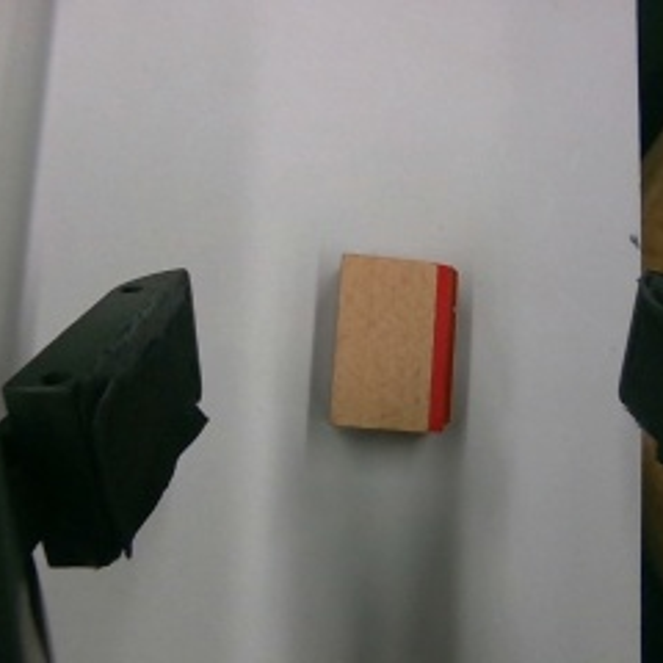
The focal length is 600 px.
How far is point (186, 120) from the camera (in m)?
0.139
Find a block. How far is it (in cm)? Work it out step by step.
Pixel: (396, 294)
Edges: (388, 430), (401, 259)
Size in pixels = sqrt((401 - 388)^2 + (430 - 259)^2) = 171 px
Real size: about 3.5 cm
Depth = focal length * real size / size in pixels = 600 * 3.5 / 171 = 12.3 cm
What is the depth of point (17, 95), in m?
0.137
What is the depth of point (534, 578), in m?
0.134
